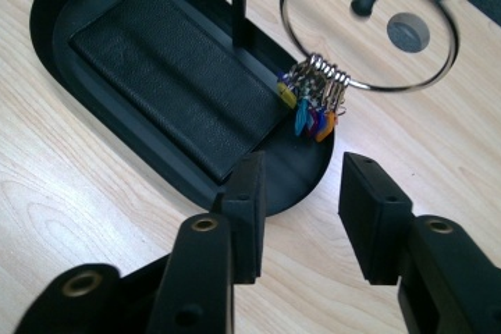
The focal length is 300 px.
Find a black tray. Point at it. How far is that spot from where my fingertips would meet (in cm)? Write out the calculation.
Where the fingertips would meet: pixel (303, 184), depth ≈ 11.2 cm
Black tray: pixel (167, 64), depth ≈ 28.8 cm
Ahead = object depth − fingertip depth = 28.8 − 11.2 = 17.6 cm
Right of the fingertips ≈ -11.5 cm
Down from the fingertips ≈ -10.4 cm
Total distance = √(ahead² + right² + down²) = √(17.6² + (-11.5)² + (-10.4)²) = 23.5 cm
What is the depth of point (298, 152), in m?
0.288
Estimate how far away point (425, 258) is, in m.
0.063
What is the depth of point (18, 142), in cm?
26.2
